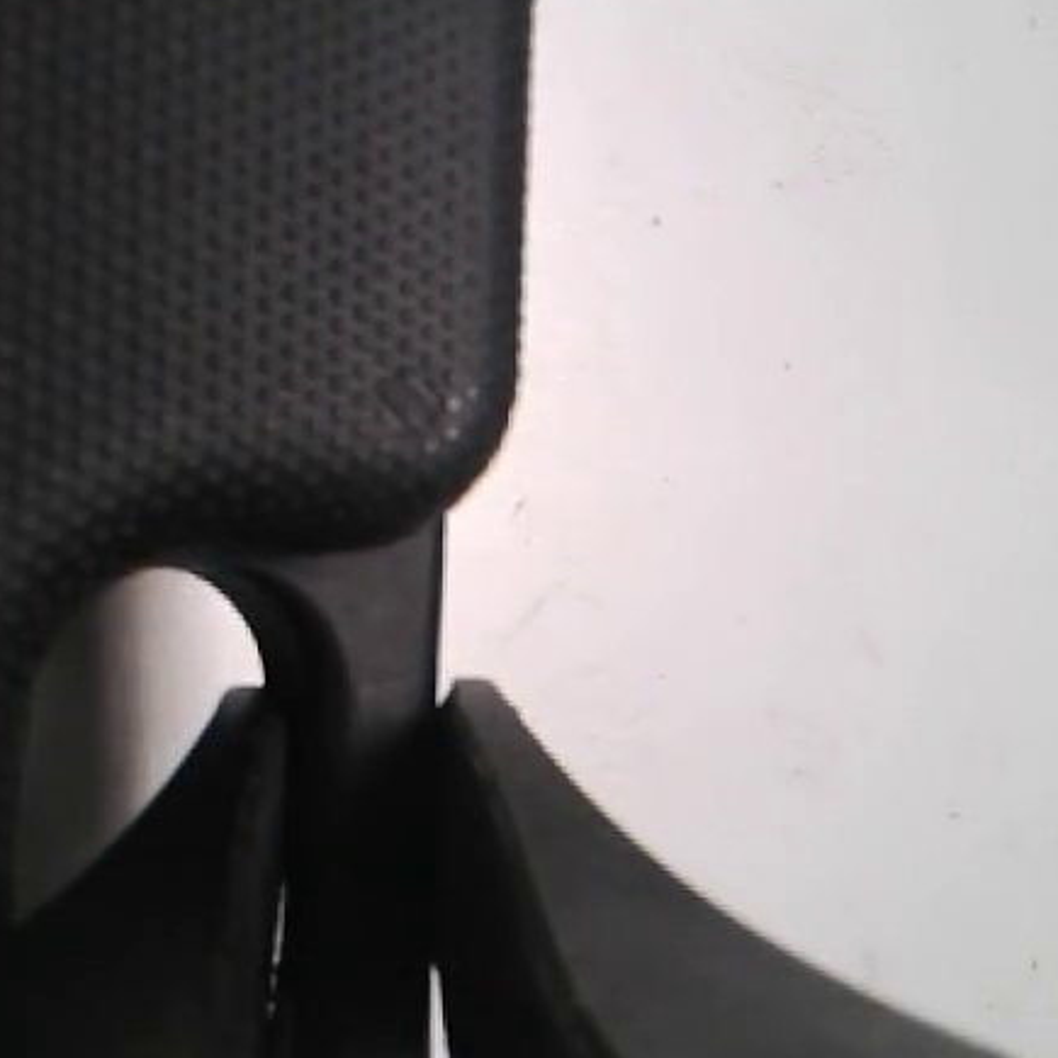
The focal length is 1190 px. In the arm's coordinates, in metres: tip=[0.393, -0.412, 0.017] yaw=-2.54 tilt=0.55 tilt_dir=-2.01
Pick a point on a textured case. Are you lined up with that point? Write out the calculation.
Textured case: pixel (8, 285)
Where the gripper would land: (233, 726)
Error right in the picture ≈ -0.039 m
Error up in the picture ≈ 0.049 m
Picture right, in the arm's axes = (cos(yaw), sin(yaw)) = (cos(-2.54), sin(-2.54)) = (-0.824, -0.566)
Picture up, in the arm's axes = (-sin(yaw), cos(yaw)) = (0.566, -0.824)
Move = error right × picture right + error up × picture up = -0.039 × (-0.824, -0.566) + 0.049 × (0.566, -0.824) = (0.060, -0.018) m
New position = tip + move = (0.393, -0.412) + (0.060, -0.018) = (0.453, -0.430) m
Distance to move = √(0.060² + (-0.018)²) = 0.063 m
Lined up (within 0.02 m)? 0.063 ≥ 0.02, so no
